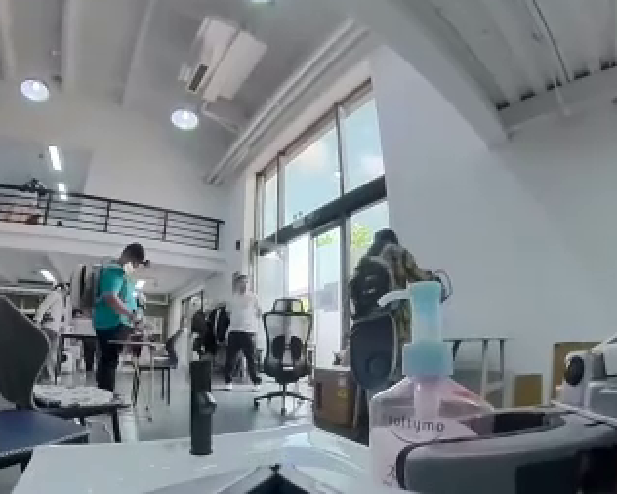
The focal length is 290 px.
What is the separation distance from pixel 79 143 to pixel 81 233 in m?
2.11

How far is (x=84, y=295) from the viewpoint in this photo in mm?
2298

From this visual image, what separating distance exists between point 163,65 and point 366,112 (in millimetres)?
3918

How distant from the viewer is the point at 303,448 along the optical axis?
48.9 centimetres

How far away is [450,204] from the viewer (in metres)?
2.67

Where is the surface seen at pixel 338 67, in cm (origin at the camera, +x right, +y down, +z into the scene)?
(49.5, -273.9, 439.7)

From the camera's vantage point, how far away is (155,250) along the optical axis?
5.64 m

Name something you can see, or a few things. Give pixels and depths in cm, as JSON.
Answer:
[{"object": "bottle", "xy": [428, 409], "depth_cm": 12.7}]

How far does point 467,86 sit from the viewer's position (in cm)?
187.4

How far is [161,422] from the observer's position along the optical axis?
72.99 inches

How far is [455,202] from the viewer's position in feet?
8.62

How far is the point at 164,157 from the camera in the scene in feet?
20.82

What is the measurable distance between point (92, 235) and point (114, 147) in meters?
2.13

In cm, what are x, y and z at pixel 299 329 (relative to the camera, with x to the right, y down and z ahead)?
(-7.8, 81.0, 285.9)

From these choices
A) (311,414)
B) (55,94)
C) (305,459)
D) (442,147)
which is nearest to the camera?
(305,459)

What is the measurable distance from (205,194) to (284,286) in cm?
323.4

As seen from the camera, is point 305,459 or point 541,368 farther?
point 541,368

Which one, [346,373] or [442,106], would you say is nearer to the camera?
[346,373]
